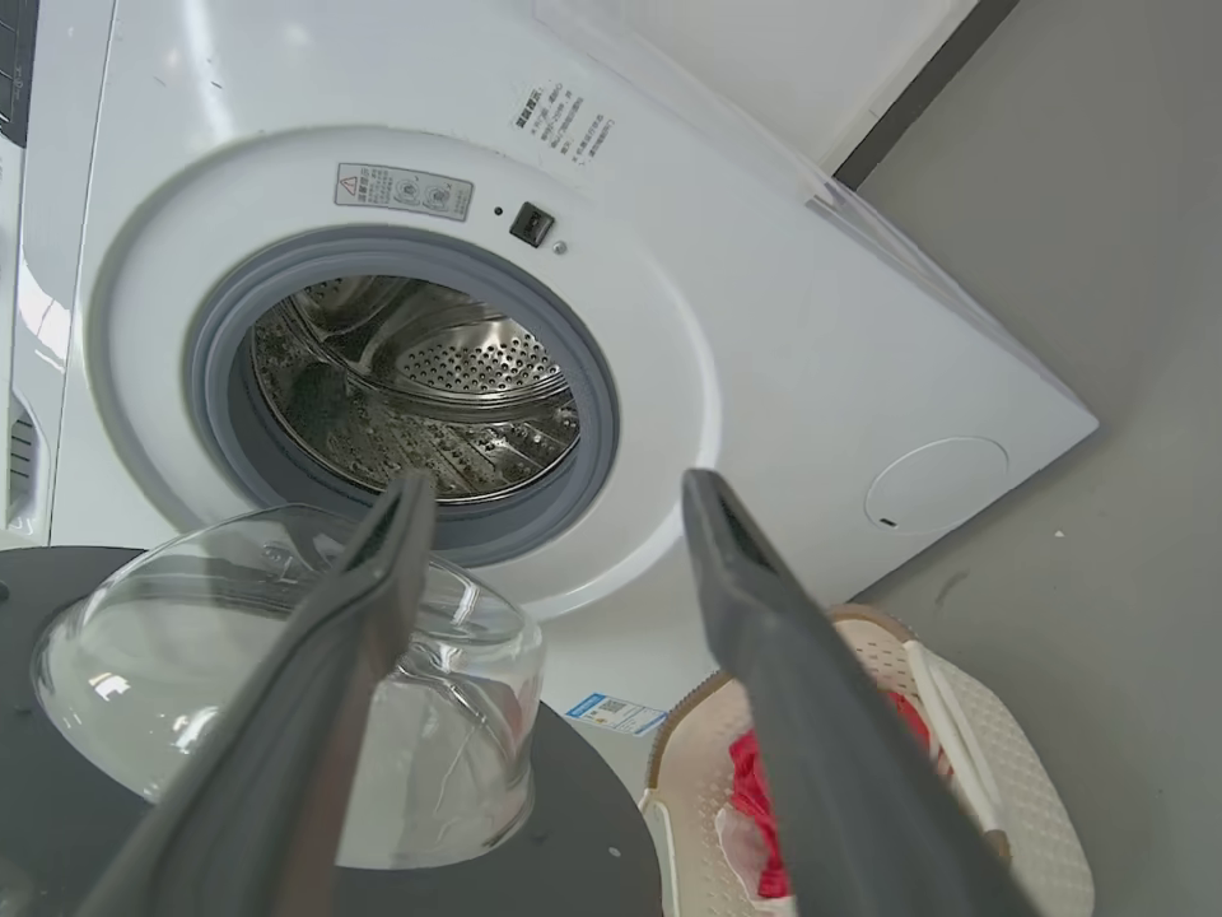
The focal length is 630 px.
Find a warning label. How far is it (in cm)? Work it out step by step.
Position in the image: (373, 186)
Endpoints: (337, 182), (470, 199)
Apparent span = sqrt((470 - 337)^2 + (199 - 182)^2) = 134 px
Physical span: about 8.3 cm
Depth = focal length * physical span / apparent span = 630 * 8.3 / 134 = 39.0 cm
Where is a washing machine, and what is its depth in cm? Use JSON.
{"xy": [350, 240], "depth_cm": 41.1}
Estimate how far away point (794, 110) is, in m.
0.875
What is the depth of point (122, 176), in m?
0.373
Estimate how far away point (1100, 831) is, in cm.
40.6
